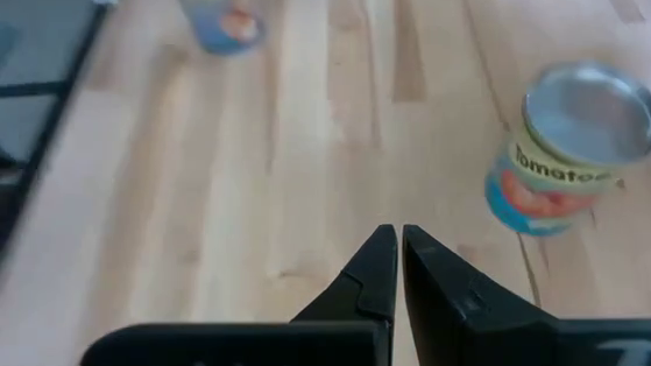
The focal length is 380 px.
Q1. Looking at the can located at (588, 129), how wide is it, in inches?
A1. 2.4

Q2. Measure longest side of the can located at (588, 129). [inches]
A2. 4.4

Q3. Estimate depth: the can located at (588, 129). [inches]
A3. 7.4

